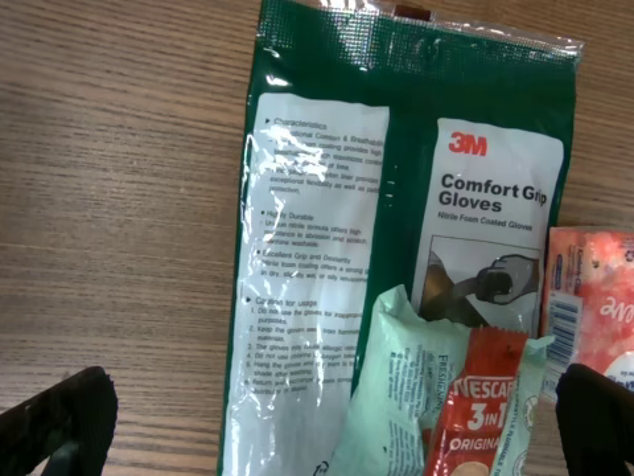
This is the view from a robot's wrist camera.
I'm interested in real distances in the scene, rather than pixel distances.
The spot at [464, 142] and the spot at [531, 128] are 3.3 cm apart.
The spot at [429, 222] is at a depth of 17.0 cm.
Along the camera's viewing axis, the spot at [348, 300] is 16.9 cm out.
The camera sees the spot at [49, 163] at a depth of 17.0 cm.
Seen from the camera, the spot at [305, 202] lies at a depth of 16.5 cm.
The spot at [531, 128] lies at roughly 17.4 cm from the camera.
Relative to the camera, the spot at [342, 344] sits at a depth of 17.1 cm.
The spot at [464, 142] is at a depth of 16.7 cm.
